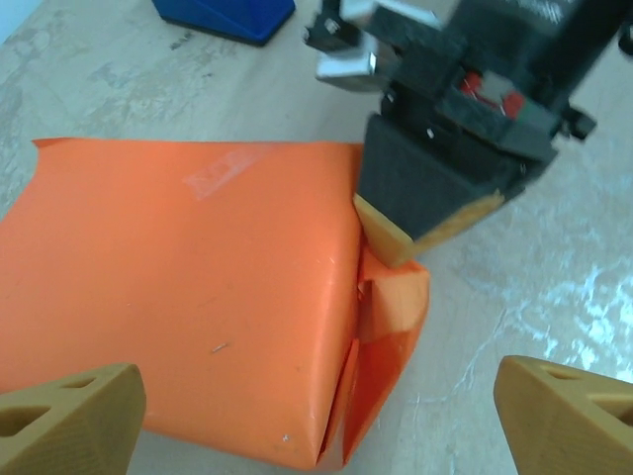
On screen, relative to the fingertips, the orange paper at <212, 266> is higher.
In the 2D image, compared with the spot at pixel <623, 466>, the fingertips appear higher.
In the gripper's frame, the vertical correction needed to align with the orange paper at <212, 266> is 21mm down.
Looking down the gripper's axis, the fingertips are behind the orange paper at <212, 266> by 87mm.
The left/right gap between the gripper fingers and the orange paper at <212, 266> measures 49mm to the left.
